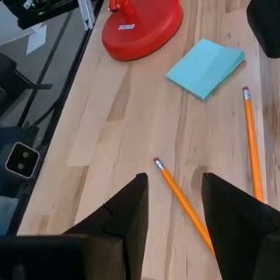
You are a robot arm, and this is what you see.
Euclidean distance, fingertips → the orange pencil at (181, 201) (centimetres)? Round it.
16 centimetres
